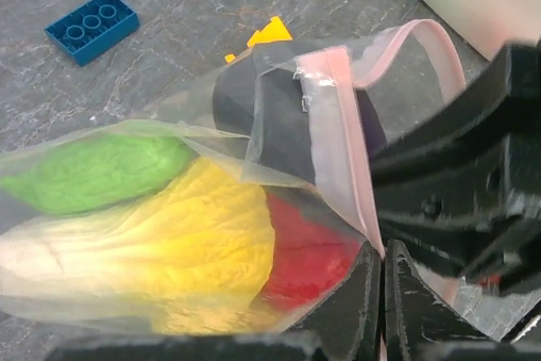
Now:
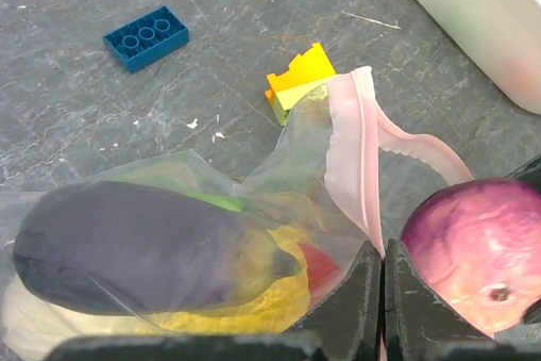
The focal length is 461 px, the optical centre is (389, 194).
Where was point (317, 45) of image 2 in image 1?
[276, 18]
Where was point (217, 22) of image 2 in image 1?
[168, 3]
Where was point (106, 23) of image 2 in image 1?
[49, 14]
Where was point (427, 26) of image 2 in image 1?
out of view
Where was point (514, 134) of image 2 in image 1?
hidden
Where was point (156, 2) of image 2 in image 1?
out of view
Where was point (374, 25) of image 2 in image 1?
out of view
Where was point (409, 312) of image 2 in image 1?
on the gripper
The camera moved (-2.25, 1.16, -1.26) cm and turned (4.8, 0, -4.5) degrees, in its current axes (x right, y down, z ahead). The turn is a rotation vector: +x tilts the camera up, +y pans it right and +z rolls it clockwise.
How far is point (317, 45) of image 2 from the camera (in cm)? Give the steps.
Match in image 1: (276, 18)
Lens distortion: small
Without the rotation = (276, 18) rotated by (-4.8, 0, 4.5) degrees = (291, 53)
Shift in x = 291 - 317 = -26 px
Pixels from centre = 291 - 389 = -98 px
Depth = (focal length · move right - pixels from centre · move ahead) / shift = (461 · (-2.25) - (-98) · (-1.26)) / (-26) = (-1037.25 - 123.48) / (-26) = -1160.73 / (-26) = 44.6 cm
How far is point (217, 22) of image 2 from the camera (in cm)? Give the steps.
Match in image 1: (168, 3)
Lens distortion: small
Without the rotation = (168, 3) rotated by (-4.8, 0, 4.5) degrees = (189, 31)
Shift in x = 189 - 217 = -28 px
Pixels from centre = 189 - 389 = -200 px
Depth = (focal length · move right - pixels from centre · move ahead) / shift = (461 · (-2.25) - (-200) · (-1.26)) / (-28) = (-1037.25 - 252) / (-28) = -1289.25 / (-28) = 46.0 cm
